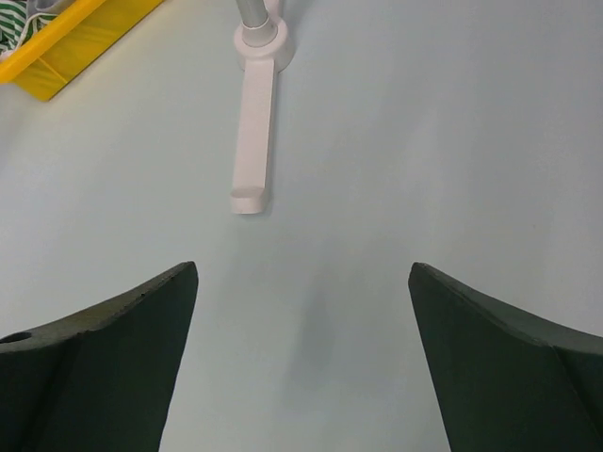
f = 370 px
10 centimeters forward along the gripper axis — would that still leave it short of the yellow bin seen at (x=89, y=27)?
yes
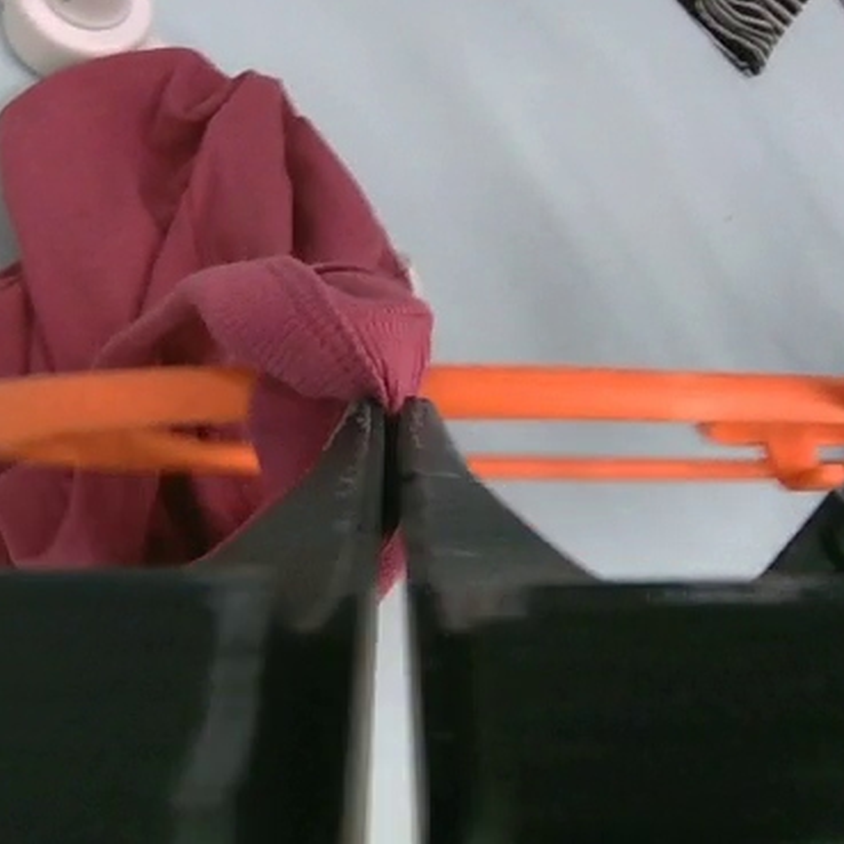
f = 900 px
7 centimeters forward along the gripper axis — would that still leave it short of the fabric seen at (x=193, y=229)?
yes
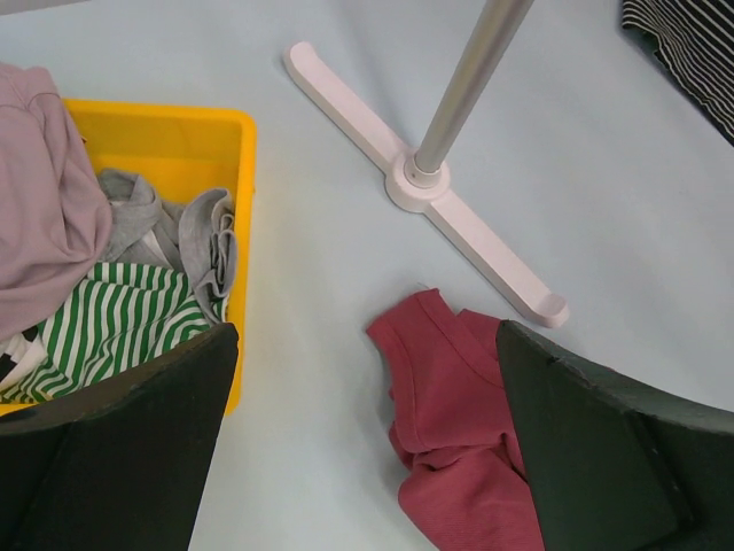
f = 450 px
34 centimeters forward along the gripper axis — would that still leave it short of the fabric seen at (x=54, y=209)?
no
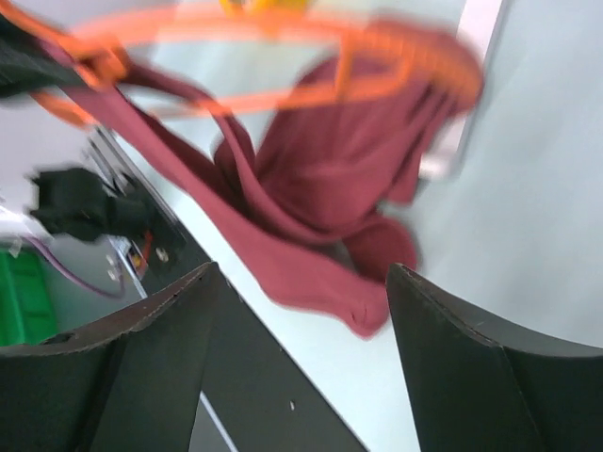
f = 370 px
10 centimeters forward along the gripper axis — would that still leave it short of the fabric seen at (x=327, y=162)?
yes
